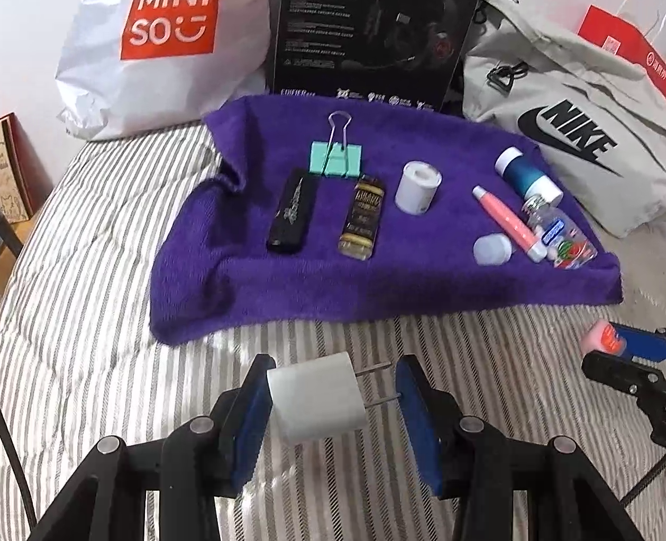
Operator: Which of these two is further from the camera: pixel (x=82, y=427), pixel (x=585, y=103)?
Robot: pixel (x=585, y=103)
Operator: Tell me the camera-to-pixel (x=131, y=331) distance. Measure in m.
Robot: 0.167
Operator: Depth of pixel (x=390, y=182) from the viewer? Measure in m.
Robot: 0.267
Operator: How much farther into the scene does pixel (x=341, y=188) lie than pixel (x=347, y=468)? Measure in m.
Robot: 0.112
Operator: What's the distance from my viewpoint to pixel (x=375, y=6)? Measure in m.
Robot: 0.251
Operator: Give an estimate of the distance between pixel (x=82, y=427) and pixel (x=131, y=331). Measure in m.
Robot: 0.068
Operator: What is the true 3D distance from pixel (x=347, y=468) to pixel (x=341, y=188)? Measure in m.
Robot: 0.199
